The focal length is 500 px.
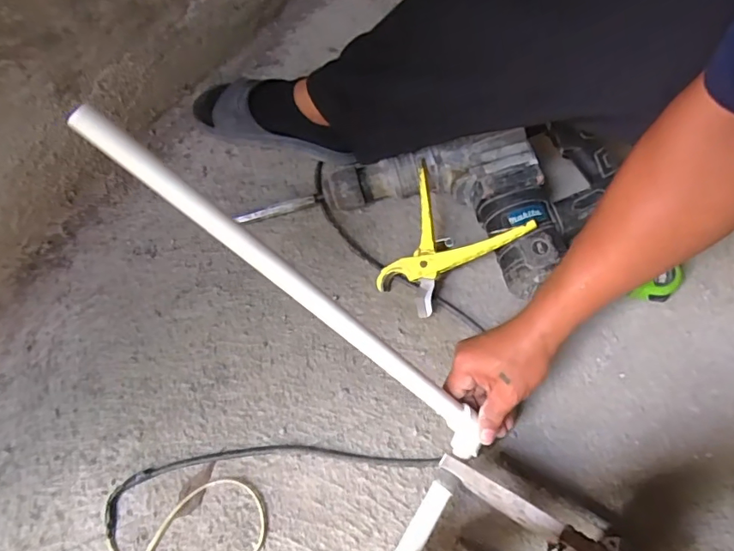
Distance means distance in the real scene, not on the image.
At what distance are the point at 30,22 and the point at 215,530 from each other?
62.7cm

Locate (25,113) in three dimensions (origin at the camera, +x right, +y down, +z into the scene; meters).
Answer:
(-0.448, -0.212, 0.655)

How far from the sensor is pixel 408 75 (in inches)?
21.99

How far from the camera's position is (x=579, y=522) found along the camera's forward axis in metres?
0.547

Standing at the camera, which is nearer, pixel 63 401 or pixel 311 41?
pixel 63 401

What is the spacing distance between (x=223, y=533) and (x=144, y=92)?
634 millimetres

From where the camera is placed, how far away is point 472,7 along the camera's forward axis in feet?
1.601

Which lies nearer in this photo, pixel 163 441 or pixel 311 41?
pixel 163 441

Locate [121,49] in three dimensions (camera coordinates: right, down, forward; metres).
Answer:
(-0.347, -0.319, 0.707)

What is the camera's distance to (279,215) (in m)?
0.713

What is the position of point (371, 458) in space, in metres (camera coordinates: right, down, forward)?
(0.006, 0.214, 0.584)

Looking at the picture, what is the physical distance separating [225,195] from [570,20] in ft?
1.656

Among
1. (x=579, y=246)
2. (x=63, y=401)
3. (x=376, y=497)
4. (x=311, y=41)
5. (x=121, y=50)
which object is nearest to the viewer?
(x=579, y=246)

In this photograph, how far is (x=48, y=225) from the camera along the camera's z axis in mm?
739

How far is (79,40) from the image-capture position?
2.141 feet

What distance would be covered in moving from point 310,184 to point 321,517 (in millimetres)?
454

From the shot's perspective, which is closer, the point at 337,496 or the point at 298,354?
the point at 337,496

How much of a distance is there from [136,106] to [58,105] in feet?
0.375

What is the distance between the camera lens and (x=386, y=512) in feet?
1.840

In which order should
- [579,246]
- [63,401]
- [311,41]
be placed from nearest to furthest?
[579,246] → [63,401] → [311,41]

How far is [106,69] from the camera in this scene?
0.703 meters

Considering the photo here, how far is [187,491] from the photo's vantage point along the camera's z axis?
57.7 cm

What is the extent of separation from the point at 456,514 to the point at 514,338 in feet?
0.735
